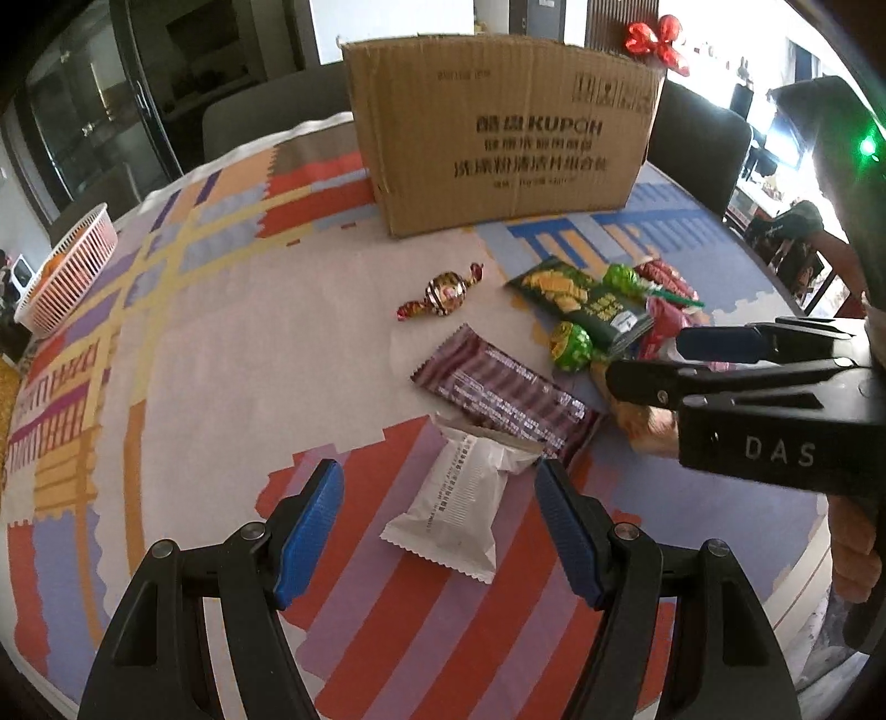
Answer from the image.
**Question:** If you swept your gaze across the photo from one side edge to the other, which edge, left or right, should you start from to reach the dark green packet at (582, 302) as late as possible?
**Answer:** left

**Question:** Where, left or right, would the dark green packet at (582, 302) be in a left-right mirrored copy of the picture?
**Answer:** left

